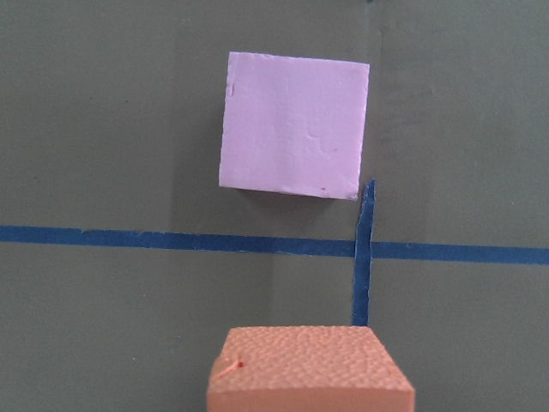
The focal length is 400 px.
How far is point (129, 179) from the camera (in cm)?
23.4
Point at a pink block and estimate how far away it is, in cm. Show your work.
Pixel: (296, 111)
Edges: (224, 119), (363, 131)
Span in the image = √((363 - 224)² + (131 - 119)²) = 140 px
Real span ≈ 6.2 cm
Depth = focal length · real span / span in the image = 400 · 6.2 / 140 = 17.7 cm
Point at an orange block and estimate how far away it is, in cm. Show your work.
Pixel: (279, 368)
Edges: (213, 369), (398, 369)
Span in the image = 398 - 213 = 185 px
Real span ≈ 4.9 cm
Depth = focal length · real span / span in the image = 400 · 4.9 / 185 = 10.6 cm
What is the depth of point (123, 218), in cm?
23.5
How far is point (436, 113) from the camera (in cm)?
23.4
